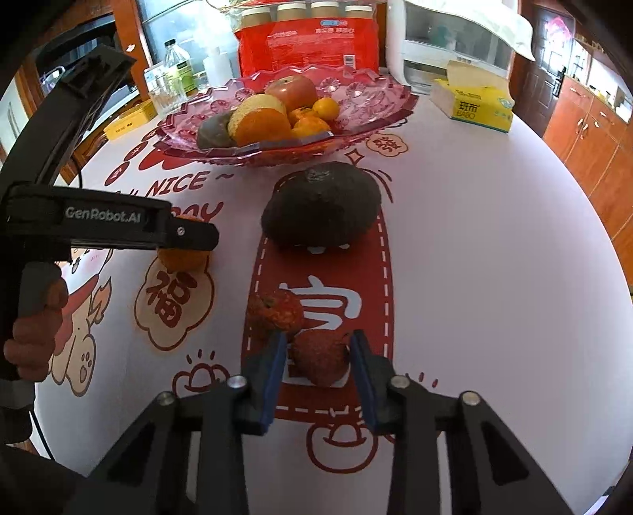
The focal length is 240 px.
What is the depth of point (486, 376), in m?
0.119
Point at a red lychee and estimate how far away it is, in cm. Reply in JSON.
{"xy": [322, 357], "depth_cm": 11.3}
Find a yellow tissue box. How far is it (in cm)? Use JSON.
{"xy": [472, 103], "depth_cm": 25.3}
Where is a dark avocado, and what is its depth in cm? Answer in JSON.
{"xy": [322, 206], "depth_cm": 13.5}
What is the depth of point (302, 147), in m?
0.136
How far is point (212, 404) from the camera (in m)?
0.064
